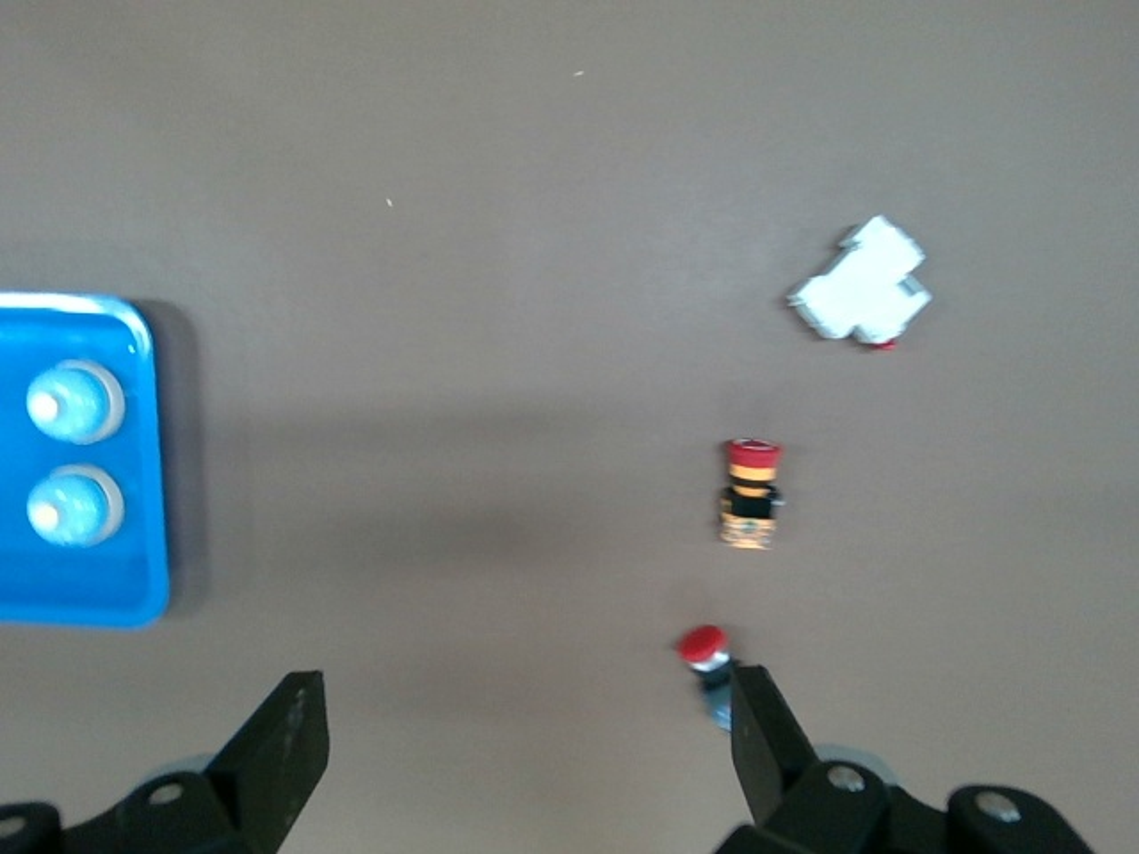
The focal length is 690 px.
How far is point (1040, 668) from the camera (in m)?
0.524
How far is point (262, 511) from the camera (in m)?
0.558
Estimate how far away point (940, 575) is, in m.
0.520
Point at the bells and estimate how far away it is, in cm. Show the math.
Location: (75, 402)
Endpoints: (74, 362), (74, 443)
Apparent size = 443 - 362 = 81 px
Actual size ~ 6.4 cm
Distance = focal length * actual size / apparent size = 690 * 6.4 / 81 = 54.5 cm
